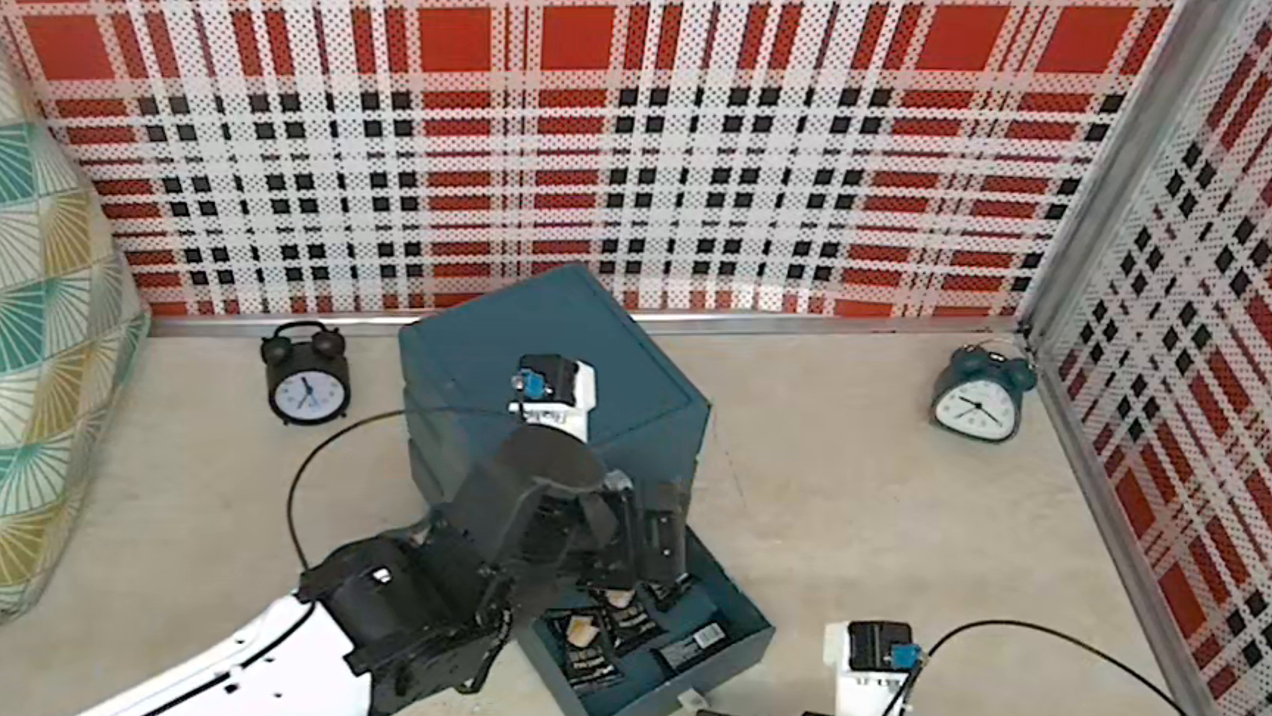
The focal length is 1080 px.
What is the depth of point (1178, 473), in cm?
104.6
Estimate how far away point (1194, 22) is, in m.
0.965
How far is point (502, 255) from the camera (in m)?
1.251
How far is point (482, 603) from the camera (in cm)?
55.7
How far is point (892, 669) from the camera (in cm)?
65.6
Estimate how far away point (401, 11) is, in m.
0.991
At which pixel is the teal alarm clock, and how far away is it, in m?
(982, 391), 1.092 m
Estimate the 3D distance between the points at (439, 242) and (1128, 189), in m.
0.719
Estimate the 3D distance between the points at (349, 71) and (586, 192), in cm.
28.8
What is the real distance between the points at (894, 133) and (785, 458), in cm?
35.3
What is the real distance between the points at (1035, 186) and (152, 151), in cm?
93.0
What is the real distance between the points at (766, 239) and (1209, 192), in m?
0.420
